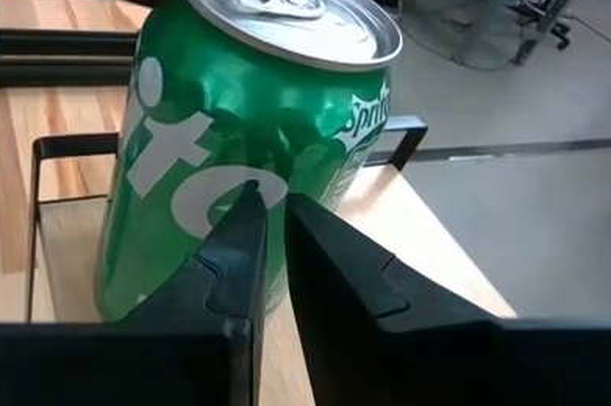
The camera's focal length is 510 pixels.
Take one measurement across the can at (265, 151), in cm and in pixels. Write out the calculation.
Real size ≈ 6.2 cm
Edges: (123, 125), (358, 168)
Size in the image = √((358 - 123)² + (168 - 125)²) = 239 px
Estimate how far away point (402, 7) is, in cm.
346.0
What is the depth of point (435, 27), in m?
3.376
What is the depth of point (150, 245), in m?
0.138
